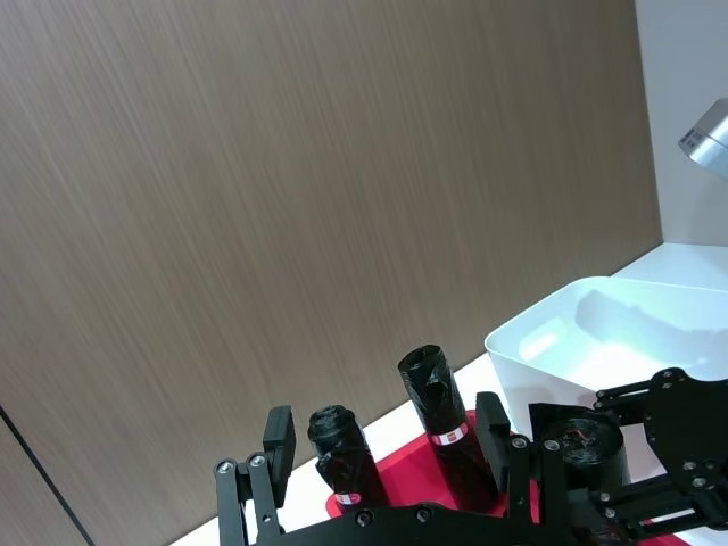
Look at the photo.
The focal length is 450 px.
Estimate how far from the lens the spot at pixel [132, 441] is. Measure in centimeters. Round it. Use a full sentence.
Looking through the camera, the spot at pixel [132, 441] is about 48 centimeters away.
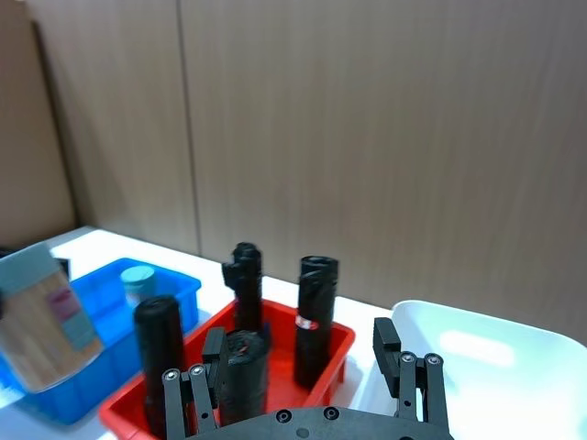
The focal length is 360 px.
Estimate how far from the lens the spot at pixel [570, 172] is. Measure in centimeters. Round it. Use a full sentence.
Looking through the camera, the spot at pixel [570, 172] is about 44 centimeters away.
